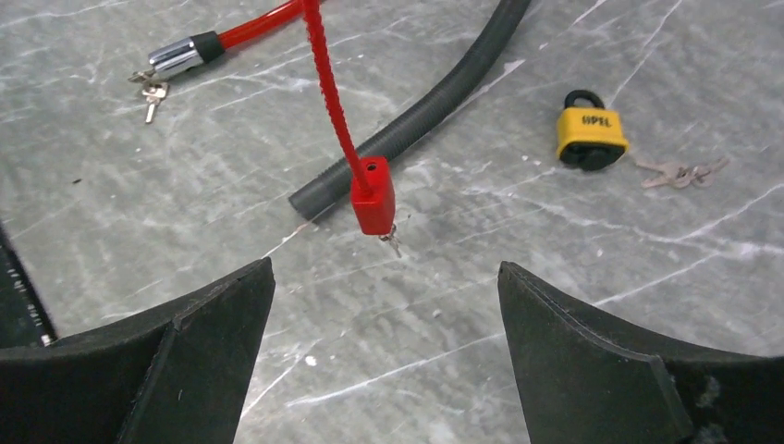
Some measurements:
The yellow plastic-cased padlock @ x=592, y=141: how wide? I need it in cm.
About 4.7 cm across.
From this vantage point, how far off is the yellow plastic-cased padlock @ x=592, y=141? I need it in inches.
I'd say 11.7 in.
